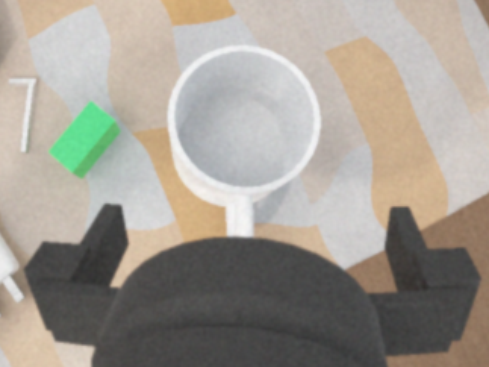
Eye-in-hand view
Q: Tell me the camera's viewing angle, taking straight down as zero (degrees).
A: 10°
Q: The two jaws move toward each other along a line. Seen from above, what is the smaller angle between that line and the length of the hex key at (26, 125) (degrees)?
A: 89°
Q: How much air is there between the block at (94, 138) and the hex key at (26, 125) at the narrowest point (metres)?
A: 0.022 m
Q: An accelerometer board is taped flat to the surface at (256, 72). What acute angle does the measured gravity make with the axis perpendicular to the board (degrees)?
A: 90°
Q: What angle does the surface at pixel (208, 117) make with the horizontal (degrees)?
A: 0°
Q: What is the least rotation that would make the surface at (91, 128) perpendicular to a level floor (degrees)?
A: 90°
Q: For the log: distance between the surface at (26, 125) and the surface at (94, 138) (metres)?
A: 0.060 m
